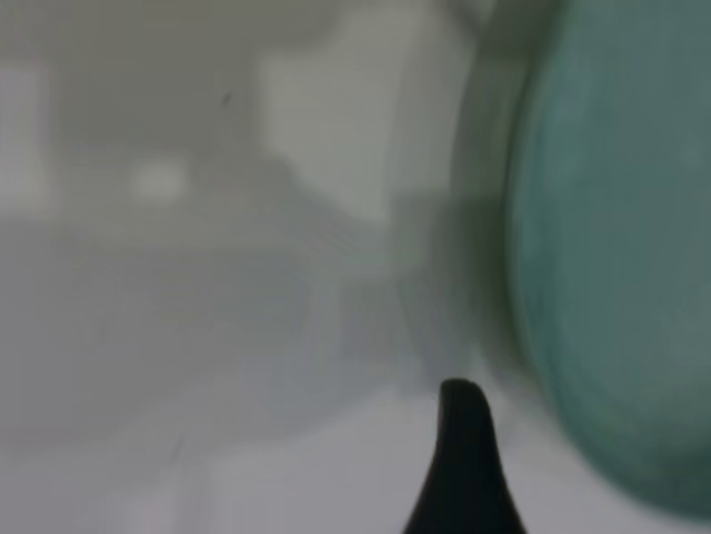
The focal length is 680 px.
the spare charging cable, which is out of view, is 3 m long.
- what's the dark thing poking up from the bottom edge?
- a black gripper fingertip
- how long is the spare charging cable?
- the spare charging cable is 3 m long.
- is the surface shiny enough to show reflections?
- yes, there are reflections and patches of light on it.
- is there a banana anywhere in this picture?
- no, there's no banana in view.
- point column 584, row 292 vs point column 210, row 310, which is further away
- point column 584, row 292
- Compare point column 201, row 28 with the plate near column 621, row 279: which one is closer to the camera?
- point column 201, row 28
